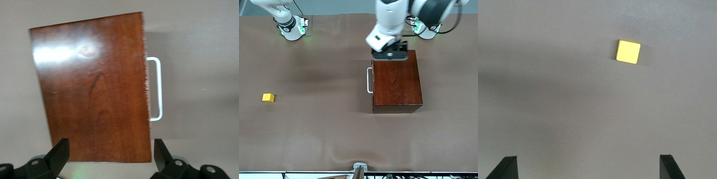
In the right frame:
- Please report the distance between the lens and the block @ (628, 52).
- 58.0 cm.
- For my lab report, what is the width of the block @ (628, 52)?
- 5.4 cm.
